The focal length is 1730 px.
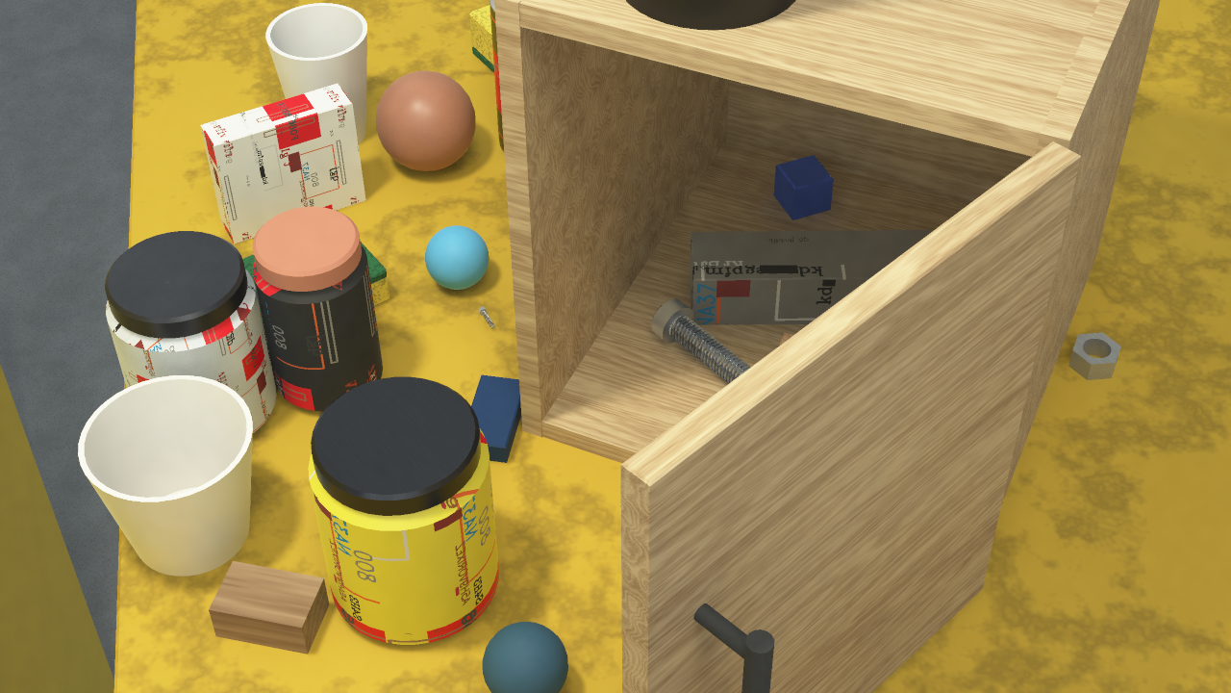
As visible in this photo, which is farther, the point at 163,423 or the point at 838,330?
the point at 163,423

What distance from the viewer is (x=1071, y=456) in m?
0.987

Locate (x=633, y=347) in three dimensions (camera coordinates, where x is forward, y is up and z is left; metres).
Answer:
(1.035, -0.001, -0.011)

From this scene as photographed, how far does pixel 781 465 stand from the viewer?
0.655 metres

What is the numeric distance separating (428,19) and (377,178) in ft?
0.627

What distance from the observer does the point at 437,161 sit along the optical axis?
1147 millimetres

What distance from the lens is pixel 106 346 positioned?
2.380 m

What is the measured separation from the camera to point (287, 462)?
0.988m

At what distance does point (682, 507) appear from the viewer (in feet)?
2.011

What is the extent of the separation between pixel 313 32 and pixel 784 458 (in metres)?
0.645

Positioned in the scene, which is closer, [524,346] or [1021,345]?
[1021,345]

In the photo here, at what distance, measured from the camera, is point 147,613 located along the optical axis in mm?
912

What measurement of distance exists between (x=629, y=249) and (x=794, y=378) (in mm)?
434

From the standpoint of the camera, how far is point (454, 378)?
1035 millimetres

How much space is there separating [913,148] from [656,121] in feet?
0.624

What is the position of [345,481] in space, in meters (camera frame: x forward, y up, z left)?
(0.822, -0.064, 0.128)

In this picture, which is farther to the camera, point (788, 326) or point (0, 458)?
point (0, 458)
